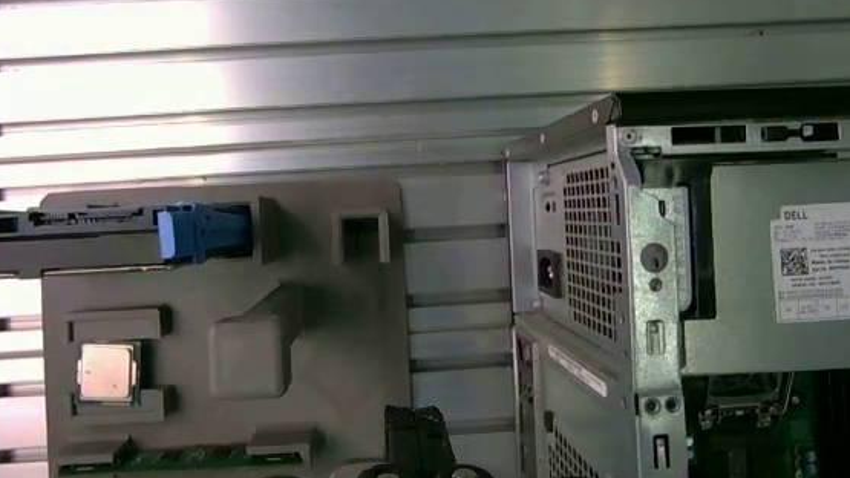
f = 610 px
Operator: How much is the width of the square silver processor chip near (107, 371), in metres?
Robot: Approx. 0.035 metres.
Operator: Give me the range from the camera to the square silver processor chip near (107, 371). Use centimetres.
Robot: Approx. 34.7 centimetres.
